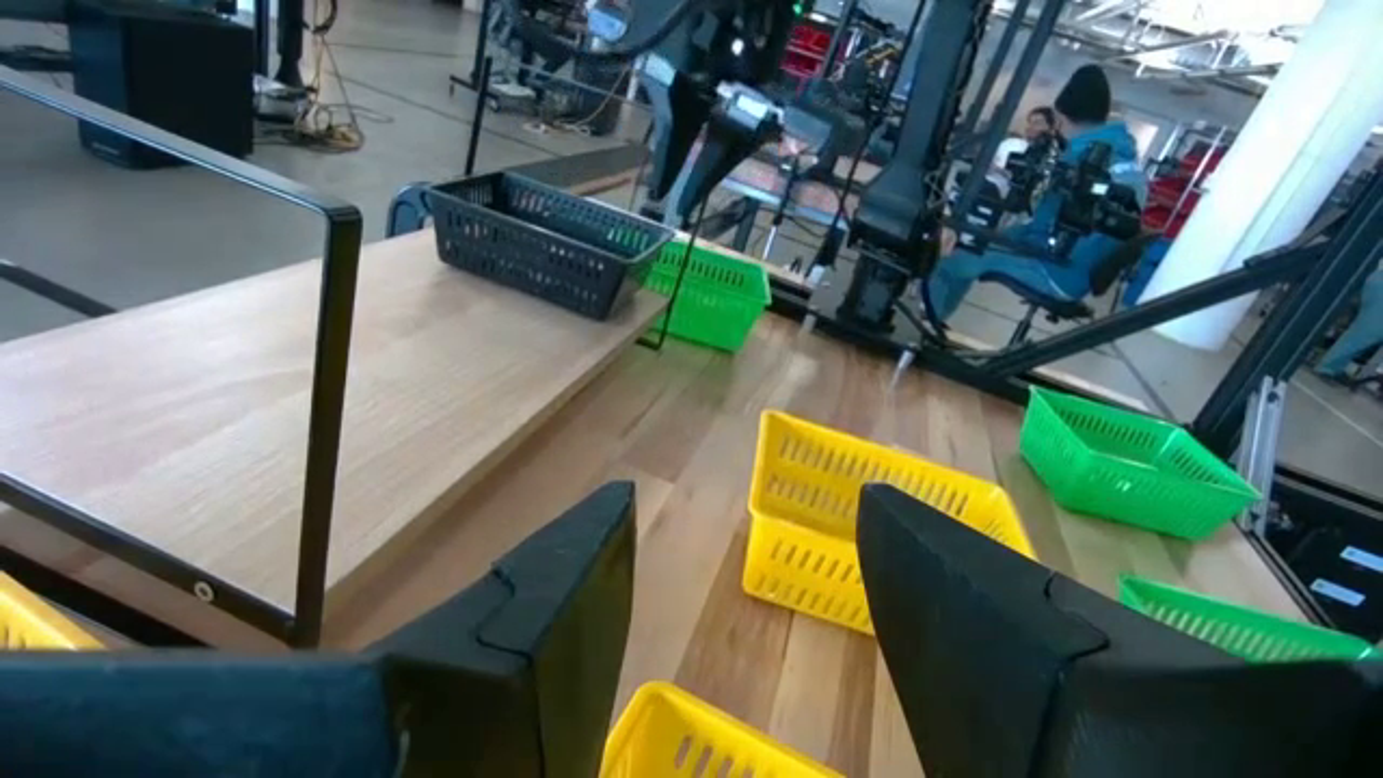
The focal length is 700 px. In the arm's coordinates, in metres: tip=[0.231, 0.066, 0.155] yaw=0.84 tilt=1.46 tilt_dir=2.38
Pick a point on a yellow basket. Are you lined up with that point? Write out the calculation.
Yellow basket: at (813, 463)
Going straight down, the gripper lands: below the picture
Error right in the picture ≈ 0.102 m
Error up in the picture ≈ 0.279 m
Picture right, in the arm's axes = (cos(yaw), sin(yaw)) = (cos(0.84), sin(0.84)) = (0.667, 0.745)
Picture up, in the arm's axes = (-sin(yaw), cos(yaw)) = (-0.745, 0.667)
Move = error right * picture right + error up * picture up = 0.102 * (0.667, 0.745) + 0.279 * (-0.745, 0.667) = (-0.140, 0.262) m
New position = tip + move = (0.231, 0.066) + (-0.140, 0.262) = (0.091, 0.328) m
Distance to move = sqrt((-0.140)^2 + 0.262^2) = 0.297 m
Lined up (within 0.02 m)? 0.297 >= 0.02, so no
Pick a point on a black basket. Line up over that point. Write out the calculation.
Black basket: at (554, 245)
Going straight down, the gripper lands: below the picture
Error right in the picture ≈ -0.092 m
Error up in the picture ≈ 0.389 m
Picture right, in the arm's axes = (cos(yaw), sin(yaw)) = (cos(0.84), sin(0.84)) = (0.667, 0.745)
Picture up, in the arm's axes = (-sin(yaw), cos(yaw)) = (-0.745, 0.667)
Move = error right * picture right + error up * picture up = -0.092 * (0.667, 0.745) + 0.389 * (-0.745, 0.667) = (-0.351, 0.191) m
New position = tip + move = (0.231, 0.066) + (-0.351, 0.191) = (-0.120, 0.257) m
Distance to move = sqrt((-0.351)^2 + 0.191^2) = 0.400 m
Lined up already (within 0.02 m)? 0.400 >= 0.02, so no
